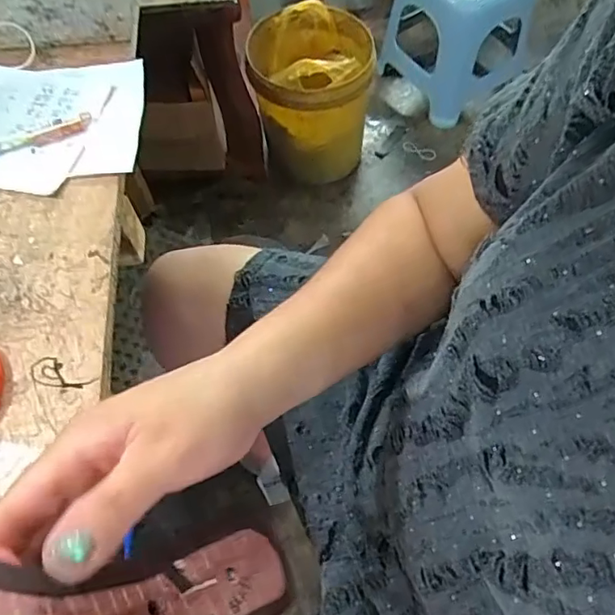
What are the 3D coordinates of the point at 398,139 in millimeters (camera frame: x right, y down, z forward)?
(240, -436, 1438)

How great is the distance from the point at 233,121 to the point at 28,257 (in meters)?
1.009

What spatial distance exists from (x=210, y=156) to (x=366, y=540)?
1061mm

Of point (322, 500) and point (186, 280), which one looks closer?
point (322, 500)

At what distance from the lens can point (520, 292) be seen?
0.775 feet

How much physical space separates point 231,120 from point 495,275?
1.206 meters

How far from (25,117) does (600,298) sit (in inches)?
19.38

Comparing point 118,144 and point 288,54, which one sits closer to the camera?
point 118,144

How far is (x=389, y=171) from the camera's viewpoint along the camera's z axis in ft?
4.498

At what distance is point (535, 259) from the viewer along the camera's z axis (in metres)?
0.233

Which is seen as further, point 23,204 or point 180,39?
point 180,39

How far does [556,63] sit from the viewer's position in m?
0.263

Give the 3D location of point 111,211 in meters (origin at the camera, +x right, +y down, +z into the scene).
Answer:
(-0.154, -0.074, 0.446)

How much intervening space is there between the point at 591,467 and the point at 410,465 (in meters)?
0.134

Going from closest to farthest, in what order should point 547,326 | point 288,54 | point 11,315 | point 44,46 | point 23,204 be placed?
point 547,326 < point 11,315 < point 23,204 < point 44,46 < point 288,54

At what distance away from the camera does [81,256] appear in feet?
1.397

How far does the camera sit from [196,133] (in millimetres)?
1215

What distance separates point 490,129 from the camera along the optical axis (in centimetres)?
31.2

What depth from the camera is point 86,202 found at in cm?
45.1

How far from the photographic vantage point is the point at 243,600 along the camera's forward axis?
0.257m

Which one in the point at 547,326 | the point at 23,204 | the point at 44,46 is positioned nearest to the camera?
the point at 547,326

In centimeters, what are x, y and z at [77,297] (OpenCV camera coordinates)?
(-16.7, -0.6, 40.8)

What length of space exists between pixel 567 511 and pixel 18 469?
325mm
